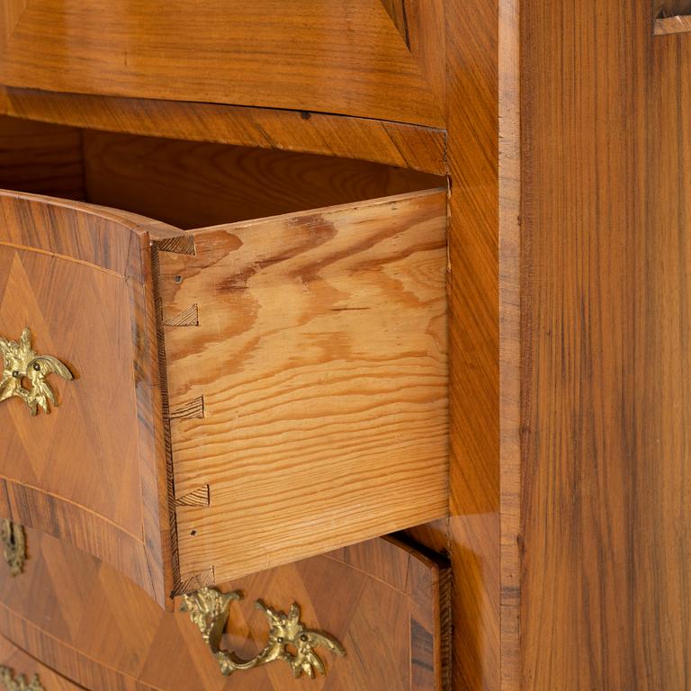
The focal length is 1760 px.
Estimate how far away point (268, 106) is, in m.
0.925
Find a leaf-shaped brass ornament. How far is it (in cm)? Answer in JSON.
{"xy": [280, 634], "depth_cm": 100.5}
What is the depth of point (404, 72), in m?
0.861
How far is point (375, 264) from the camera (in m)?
0.845
